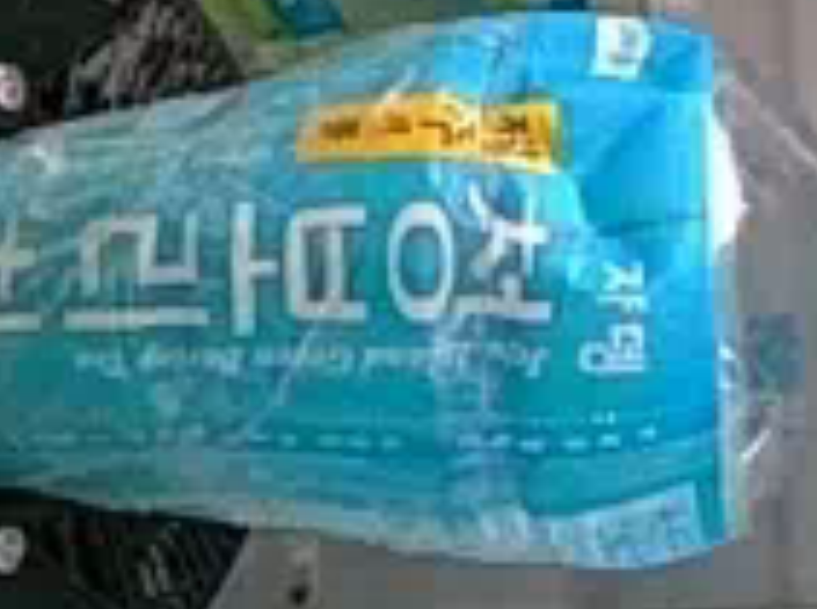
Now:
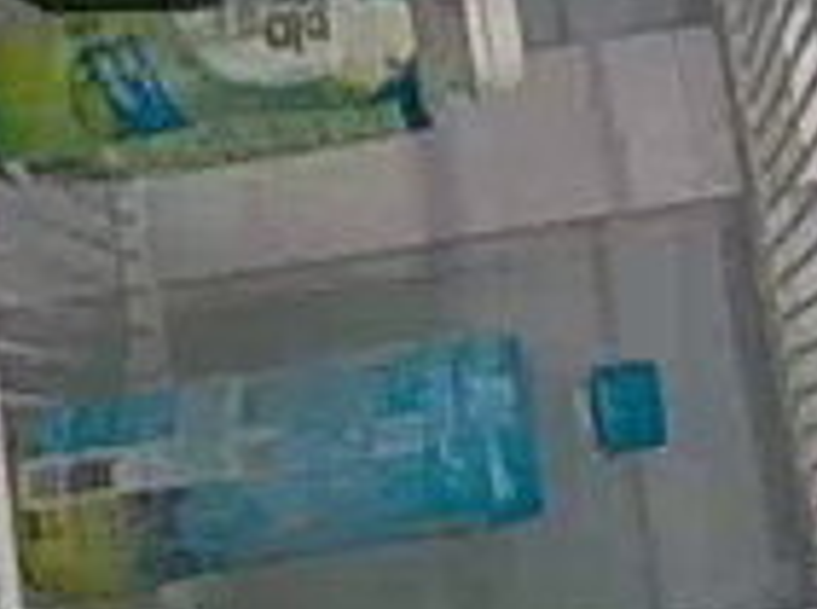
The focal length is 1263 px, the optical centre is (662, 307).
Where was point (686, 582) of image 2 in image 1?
out of view
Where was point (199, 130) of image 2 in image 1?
[353, 34]
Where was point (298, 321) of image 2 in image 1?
hidden
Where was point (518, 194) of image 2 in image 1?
hidden
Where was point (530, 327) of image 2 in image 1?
hidden
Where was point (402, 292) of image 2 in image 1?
hidden
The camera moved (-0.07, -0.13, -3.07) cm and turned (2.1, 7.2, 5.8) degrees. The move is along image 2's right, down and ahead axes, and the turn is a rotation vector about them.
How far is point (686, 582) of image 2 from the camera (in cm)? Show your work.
In image 1: out of view, so can't triangulate
Depth ≈ 56.5 cm
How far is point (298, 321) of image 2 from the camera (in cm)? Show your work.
In image 1: hidden, so can't triangulate
Depth ≈ 56.7 cm
